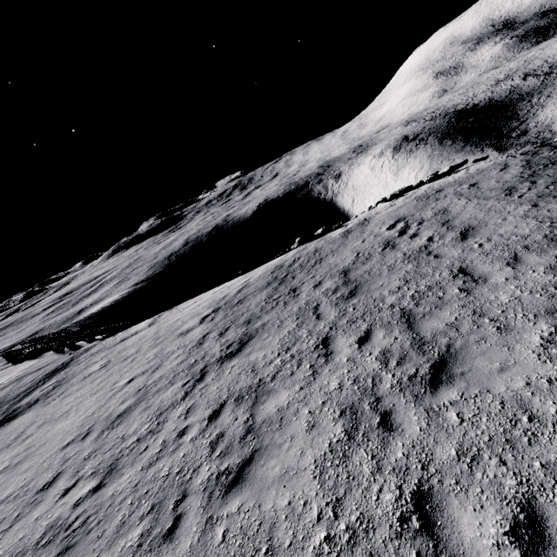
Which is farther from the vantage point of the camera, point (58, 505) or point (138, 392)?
point (138, 392)

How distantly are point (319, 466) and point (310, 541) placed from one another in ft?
3.21

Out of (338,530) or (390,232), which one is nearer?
(338,530)

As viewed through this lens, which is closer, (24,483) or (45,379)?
(24,483)

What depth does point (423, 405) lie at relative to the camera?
15.6ft

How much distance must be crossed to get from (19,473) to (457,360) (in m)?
12.7

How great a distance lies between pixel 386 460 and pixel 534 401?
2303 millimetres

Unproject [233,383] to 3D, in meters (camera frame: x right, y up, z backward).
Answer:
(-1.24, -2.89, -7.69)

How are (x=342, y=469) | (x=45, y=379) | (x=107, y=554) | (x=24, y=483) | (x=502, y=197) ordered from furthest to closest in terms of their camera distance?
(x=45, y=379) → (x=502, y=197) → (x=24, y=483) → (x=107, y=554) → (x=342, y=469)

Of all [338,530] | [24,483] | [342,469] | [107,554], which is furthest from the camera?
[24,483]

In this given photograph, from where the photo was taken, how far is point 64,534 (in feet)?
19.0

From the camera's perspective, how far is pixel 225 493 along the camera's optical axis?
4957mm

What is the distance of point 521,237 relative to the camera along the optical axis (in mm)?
7578

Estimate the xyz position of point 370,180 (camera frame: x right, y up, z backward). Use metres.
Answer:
(25.08, 26.74, -76.06)

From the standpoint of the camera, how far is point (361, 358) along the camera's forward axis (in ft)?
20.8

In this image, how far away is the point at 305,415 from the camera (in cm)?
566

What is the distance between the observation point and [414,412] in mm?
4703

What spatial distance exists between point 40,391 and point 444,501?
18774 millimetres

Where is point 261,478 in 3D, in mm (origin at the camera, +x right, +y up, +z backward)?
(-299, -3522, -4910)

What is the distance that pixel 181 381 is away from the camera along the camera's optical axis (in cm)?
903

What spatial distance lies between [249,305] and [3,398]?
56.6 feet

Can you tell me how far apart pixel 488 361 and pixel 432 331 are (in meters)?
1.27

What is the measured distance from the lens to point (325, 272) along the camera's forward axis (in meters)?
11.4
